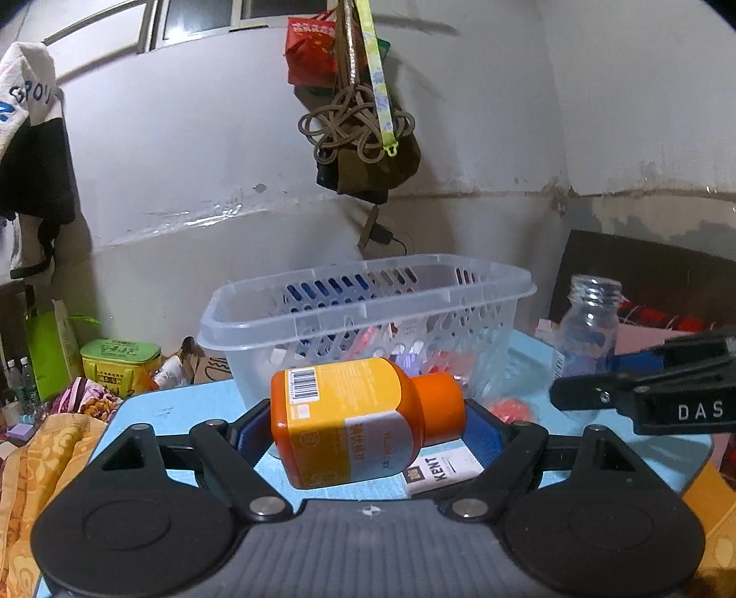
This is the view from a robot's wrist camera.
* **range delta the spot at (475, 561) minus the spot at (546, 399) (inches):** -10
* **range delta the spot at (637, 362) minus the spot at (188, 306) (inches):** -31
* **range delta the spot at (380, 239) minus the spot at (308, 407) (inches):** 35
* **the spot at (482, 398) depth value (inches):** 12
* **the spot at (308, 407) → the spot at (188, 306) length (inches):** 39
